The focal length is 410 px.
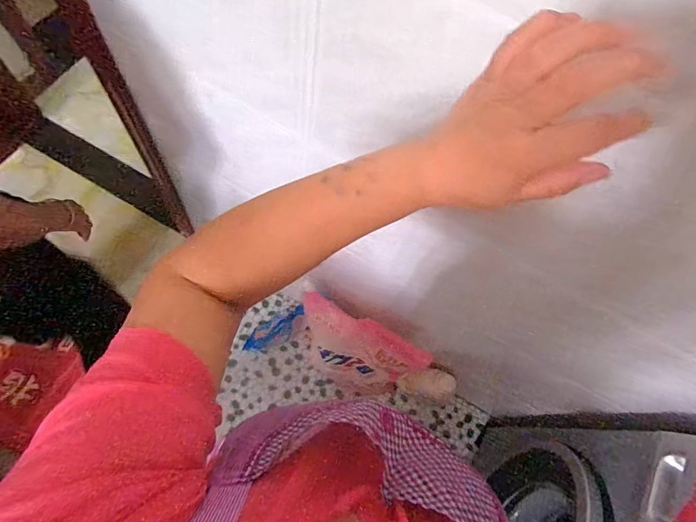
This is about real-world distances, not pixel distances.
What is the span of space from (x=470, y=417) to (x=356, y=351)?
0.44 metres

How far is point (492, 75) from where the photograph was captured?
0.25 meters

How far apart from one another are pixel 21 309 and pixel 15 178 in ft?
3.07

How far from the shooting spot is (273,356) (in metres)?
1.30

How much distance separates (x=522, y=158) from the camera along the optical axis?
9.98 inches

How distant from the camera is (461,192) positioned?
0.28 meters

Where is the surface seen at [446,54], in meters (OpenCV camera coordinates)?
(0.096, -0.202, 0.402)

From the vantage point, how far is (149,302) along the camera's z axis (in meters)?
0.29

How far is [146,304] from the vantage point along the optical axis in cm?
29.3

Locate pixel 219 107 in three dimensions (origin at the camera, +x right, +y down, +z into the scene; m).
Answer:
(-0.213, -0.254, 0.681)

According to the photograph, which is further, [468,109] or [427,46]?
[427,46]

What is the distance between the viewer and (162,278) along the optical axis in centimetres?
29.8

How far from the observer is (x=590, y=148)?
23.0cm

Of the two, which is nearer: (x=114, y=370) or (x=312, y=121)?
(x=114, y=370)

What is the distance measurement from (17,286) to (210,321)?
55.8cm

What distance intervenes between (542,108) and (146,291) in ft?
0.94

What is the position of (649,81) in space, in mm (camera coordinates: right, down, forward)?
(152, -90, 206)

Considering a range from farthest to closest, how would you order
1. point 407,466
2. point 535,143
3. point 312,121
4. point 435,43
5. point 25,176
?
point 25,176
point 312,121
point 435,43
point 407,466
point 535,143

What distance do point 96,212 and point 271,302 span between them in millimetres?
704

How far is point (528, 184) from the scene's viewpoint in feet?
0.84

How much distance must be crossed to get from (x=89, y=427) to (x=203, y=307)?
3.93 inches

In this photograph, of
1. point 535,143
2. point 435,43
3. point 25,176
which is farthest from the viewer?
point 25,176

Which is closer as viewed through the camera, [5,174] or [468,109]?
[468,109]
